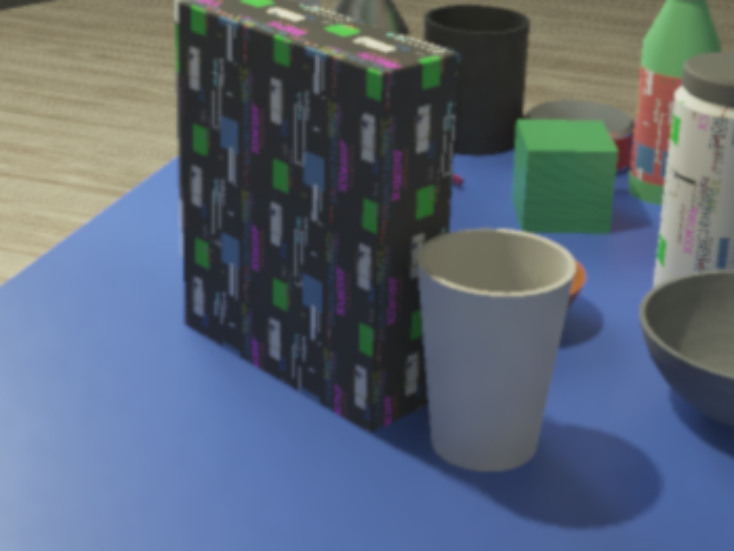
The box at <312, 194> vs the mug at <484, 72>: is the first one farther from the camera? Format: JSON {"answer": false}
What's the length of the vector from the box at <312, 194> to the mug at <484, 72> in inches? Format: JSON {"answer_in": 15.3}
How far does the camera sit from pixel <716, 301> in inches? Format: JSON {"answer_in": 32.7}
